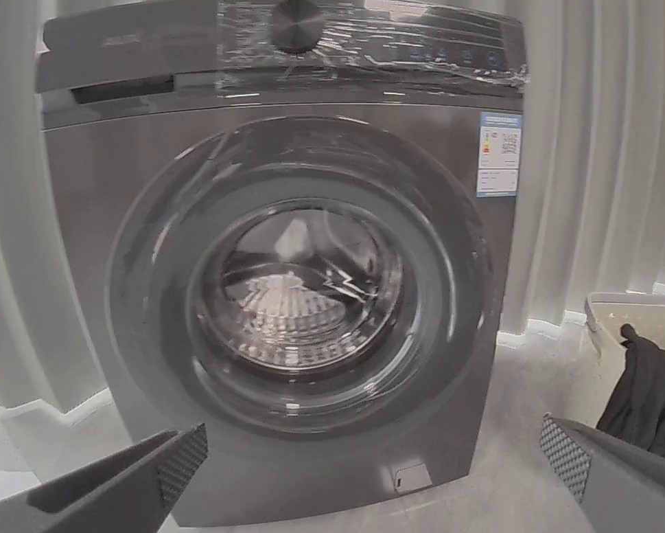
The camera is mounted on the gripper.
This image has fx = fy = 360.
range to point (x=331, y=525) = 60.6 centimeters
the washer at pixel (x=297, y=270) ↔ point (x=310, y=437) distance = 24.0 centimeters
lens-to-washer at pixel (x=297, y=270) distance = 48.8 centimeters
range to point (x=310, y=437) = 48.8 centimeters
measured depth of point (x=626, y=196) = 106.5 centimeters
range to point (x=619, y=176) = 97.9 centimeters
